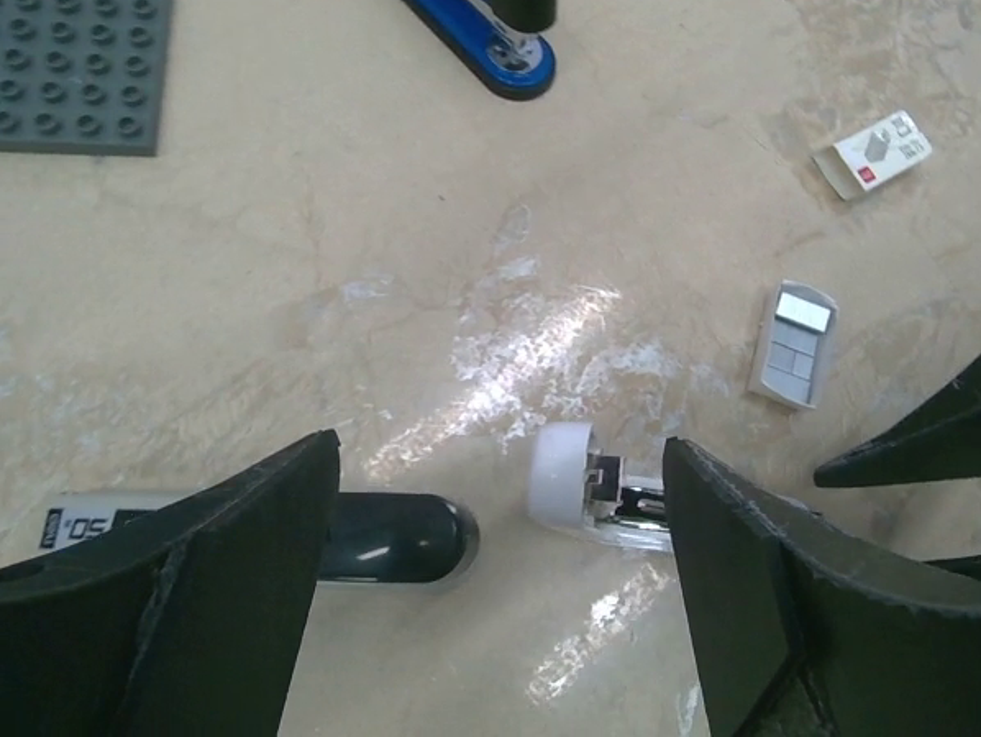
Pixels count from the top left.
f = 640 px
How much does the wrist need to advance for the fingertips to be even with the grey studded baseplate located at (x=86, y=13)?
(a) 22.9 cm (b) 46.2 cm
a
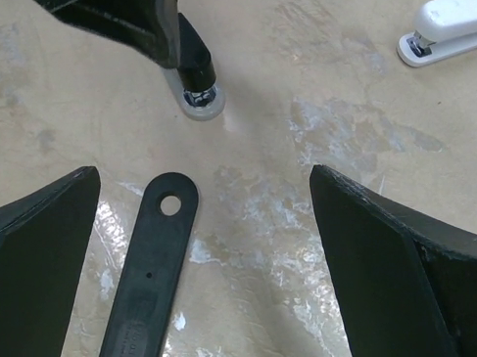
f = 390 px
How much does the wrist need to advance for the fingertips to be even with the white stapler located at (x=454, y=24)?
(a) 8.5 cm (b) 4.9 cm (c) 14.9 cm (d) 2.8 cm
c
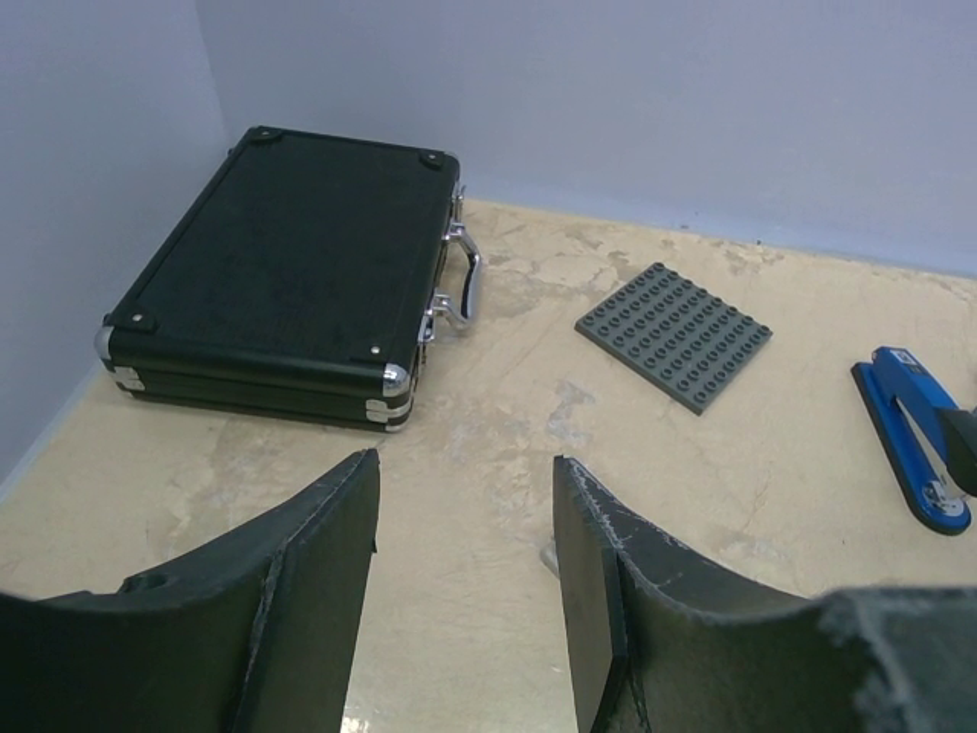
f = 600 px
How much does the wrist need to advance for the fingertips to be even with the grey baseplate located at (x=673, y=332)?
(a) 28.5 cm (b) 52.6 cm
a
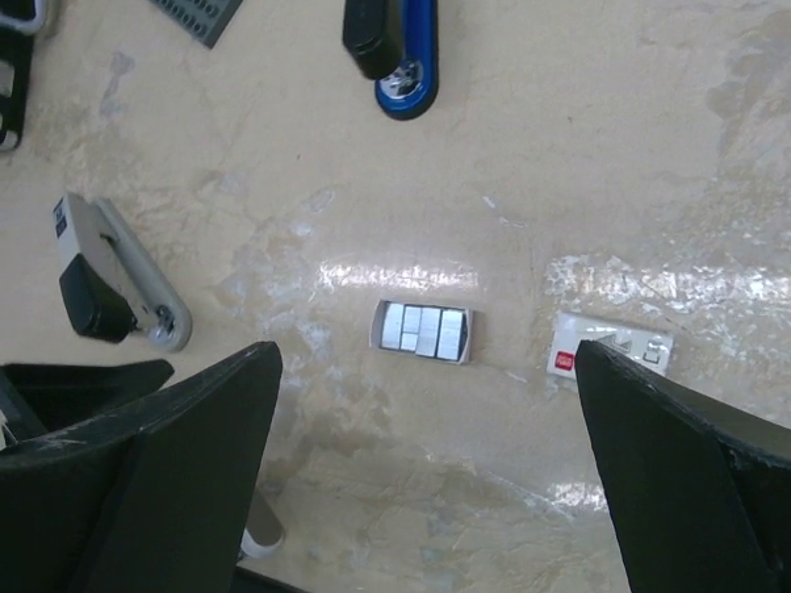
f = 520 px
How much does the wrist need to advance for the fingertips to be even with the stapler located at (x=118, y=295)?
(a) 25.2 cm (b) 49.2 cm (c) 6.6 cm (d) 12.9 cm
d
